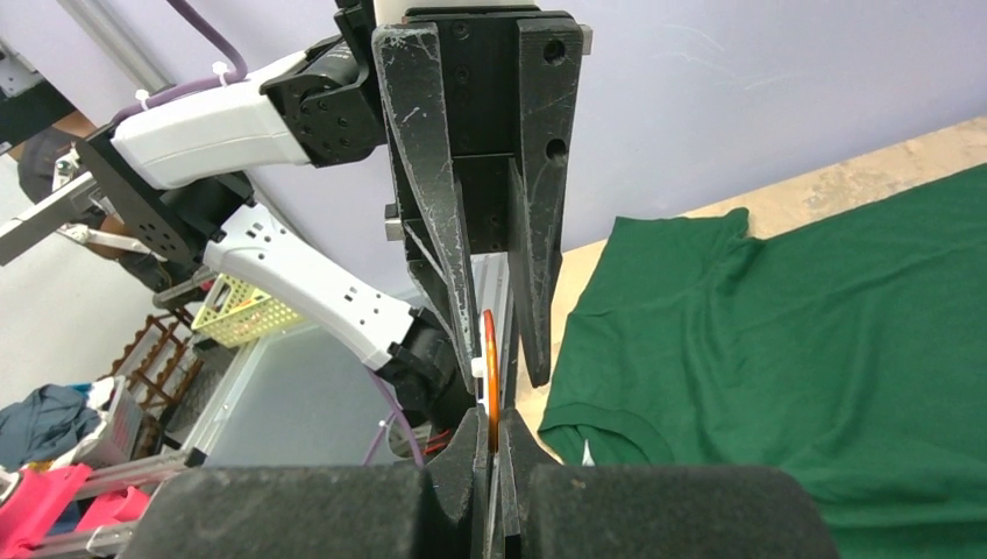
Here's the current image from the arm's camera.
Input: How far is the garment at x=782, y=352 displaced sideways from the gripper fingers?
a: 272mm to the right b: 272mm to the left
Output: a: 272mm to the right
Input: How far forward of the tool tip is the garment at x=782, y=352, along the tool axis?
a: 225mm b: 110mm
Output: a: 225mm
